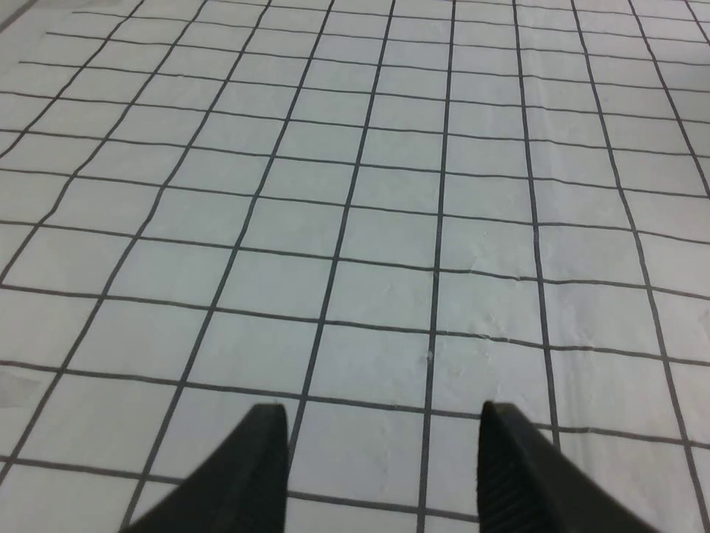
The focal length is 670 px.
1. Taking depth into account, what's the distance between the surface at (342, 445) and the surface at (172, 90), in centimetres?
approximately 26.5 centimeters
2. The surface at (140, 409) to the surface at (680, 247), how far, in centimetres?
approximately 25.0 centimeters
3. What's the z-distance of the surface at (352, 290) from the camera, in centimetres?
approximately 28.3 centimeters
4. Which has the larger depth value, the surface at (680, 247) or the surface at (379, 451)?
the surface at (680, 247)
